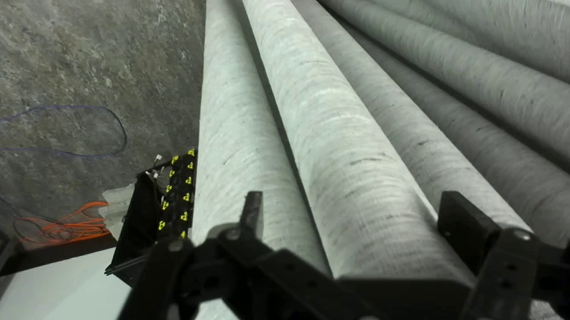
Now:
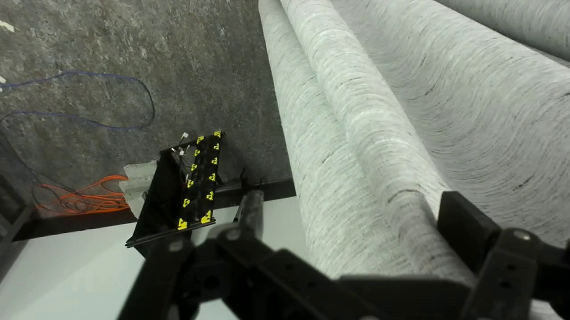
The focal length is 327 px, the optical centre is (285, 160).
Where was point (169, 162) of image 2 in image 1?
[146, 183]
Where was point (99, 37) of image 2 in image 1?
[62, 71]
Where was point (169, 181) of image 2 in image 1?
[148, 202]
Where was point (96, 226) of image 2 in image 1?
[81, 253]
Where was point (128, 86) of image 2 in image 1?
[97, 115]
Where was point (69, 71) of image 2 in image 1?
[36, 107]
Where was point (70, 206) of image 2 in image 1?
[53, 236]
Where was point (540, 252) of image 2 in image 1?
on the gripper
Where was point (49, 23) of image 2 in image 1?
[10, 63]
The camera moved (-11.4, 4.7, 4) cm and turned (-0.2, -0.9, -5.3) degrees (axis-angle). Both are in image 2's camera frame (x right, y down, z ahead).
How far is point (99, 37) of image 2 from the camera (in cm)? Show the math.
Match in image 1: (62, 71)
Lens distortion: small
With the camera's turn undone = (62, 71) rotated by (0.2, 0.9, 5.3) degrees = (78, 51)
Disparity in x = 78 − 99 = -21 px
Pixels from centre = 78 − 285 = -207 px
Depth = (focal length × move right − pixels from centre × move ahead) ÷ disparity = (327 × (-11.4) − (-207) × 4) ÷ (-21) = (-3727.8 − (-828)) ÷ (-21) = -2899.8 ÷ (-21) = 138.1 cm
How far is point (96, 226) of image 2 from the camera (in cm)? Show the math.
Match in image 1: (81, 253)
Lens distortion: small
With the camera's turn undone = (81, 253) rotated by (0.2, 0.9, 5.3) degrees = (81, 232)
Disparity in x = 81 − 96 = -15 px
Pixels from centre = 81 − 285 = -204 px
Depth = (focal length × move right − pixels from centre × move ahead) ÷ disparity = (327 × (-11.4) − (-204) × 4) ÷ (-15) = (-3727.8 − (-816)) ÷ (-15) = -2911.8 ÷ (-15) = 194.1 cm
